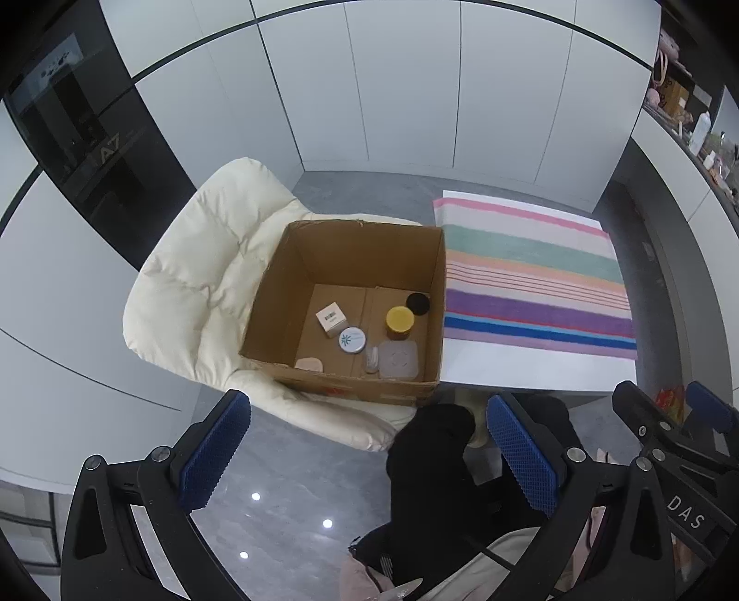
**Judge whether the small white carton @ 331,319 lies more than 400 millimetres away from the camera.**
Yep

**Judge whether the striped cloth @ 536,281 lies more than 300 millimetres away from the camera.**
Yep

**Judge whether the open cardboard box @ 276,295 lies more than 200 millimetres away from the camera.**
Yep

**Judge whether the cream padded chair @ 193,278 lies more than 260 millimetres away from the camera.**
Yep

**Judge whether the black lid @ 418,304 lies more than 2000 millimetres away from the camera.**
Nope

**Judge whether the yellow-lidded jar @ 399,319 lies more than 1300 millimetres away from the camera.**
Nope

